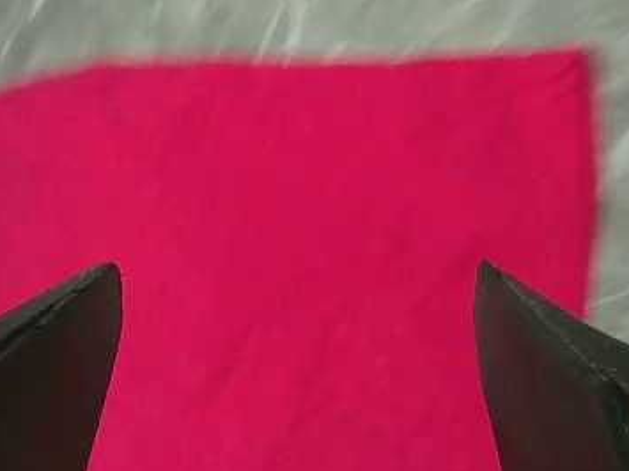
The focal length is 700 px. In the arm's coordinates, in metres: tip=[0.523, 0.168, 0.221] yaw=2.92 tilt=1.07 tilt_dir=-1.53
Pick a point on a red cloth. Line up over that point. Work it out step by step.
Red cloth: at (298, 218)
Going straight down, the gripper lands at: (496, 285)
Offset right in the image ≈ -0.106 m
Offset up in the image ≈ 0.037 m
Image right, in the arm's axes = (cos(yaw), sin(yaw)) = (cos(2.92), sin(2.92)) = (-0.976, 0.220)
Image up, in the arm's axes = (-sin(yaw), cos(yaw)) = (-0.220, -0.976)
Move = offset right × image right + offset up × image up = -0.106 × (-0.976, 0.220) + 0.037 × (-0.220, -0.976) = (0.095, -0.059) m
New position = tip + move = (0.523, 0.168) + (0.095, -0.059) = (0.618, 0.109) m
Length of the move = √(0.095² + (-0.059)²) = 0.112 m
Lined up already (within 0.02 m)? 0.112 ≥ 0.02, so no
